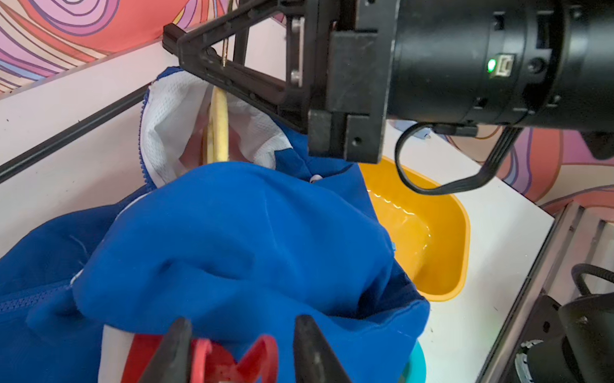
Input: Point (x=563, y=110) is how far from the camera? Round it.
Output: approx. 14 centimeters
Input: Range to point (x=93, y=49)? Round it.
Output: approx. 57 centimeters
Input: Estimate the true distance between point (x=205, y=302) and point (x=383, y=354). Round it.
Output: approx. 10 centimeters
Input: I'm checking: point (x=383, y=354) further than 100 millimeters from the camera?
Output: yes
